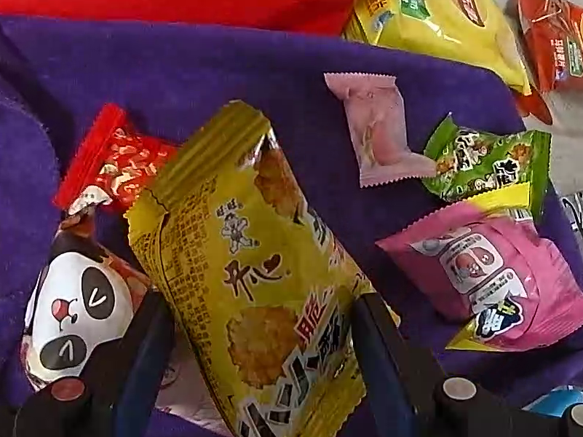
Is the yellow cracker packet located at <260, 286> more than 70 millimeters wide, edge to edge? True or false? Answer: false
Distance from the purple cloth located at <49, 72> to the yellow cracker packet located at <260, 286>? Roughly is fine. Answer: 156 millimeters
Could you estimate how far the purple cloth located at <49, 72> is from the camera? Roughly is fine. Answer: 188 millimeters
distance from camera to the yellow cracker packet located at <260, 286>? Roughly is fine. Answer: 92 millimeters
